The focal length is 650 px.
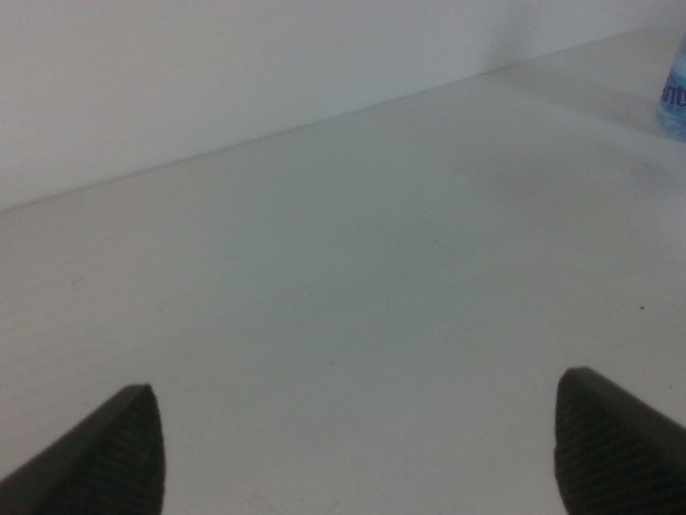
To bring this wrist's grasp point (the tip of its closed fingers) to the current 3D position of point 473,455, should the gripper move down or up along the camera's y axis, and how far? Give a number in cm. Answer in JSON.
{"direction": "down", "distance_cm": 8.6}

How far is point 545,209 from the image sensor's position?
0.552 metres

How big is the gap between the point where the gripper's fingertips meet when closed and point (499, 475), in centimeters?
28.4

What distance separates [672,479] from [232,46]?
1.804 feet

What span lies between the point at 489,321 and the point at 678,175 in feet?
0.836

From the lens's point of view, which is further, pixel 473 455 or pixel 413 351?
pixel 413 351

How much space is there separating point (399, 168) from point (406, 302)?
0.178 metres

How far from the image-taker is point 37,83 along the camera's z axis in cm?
51.7

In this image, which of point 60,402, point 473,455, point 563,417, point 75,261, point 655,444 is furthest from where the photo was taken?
point 75,261

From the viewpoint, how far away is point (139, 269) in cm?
52.1

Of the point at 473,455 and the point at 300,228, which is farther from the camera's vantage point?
the point at 300,228

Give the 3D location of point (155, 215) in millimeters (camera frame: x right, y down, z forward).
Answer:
(-166, -37, 573)

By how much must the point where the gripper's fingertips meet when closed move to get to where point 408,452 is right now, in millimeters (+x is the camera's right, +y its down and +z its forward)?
(34, 85, 267)

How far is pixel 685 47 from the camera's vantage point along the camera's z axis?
574 mm

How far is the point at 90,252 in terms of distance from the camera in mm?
538

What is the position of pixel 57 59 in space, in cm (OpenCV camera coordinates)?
(-22.5, -15.6, 51.3)

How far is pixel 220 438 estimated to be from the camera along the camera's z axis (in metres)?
0.400

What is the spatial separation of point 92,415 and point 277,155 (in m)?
0.551

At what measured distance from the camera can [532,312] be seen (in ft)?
1.524

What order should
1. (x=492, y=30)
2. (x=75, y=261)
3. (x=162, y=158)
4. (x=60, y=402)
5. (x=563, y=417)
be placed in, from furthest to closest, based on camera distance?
(x=492, y=30) → (x=162, y=158) → (x=75, y=261) → (x=60, y=402) → (x=563, y=417)

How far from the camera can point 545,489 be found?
365mm

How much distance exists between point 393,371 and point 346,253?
4.90 inches

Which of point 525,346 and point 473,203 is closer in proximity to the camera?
point 525,346

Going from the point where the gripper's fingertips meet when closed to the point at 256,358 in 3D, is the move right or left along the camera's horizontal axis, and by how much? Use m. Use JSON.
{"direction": "left", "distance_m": 0.064}

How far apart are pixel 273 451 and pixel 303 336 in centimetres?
9.2

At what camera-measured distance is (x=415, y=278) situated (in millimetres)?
498

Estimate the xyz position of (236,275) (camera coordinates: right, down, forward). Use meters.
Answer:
(-0.084, 0.014, 0.511)
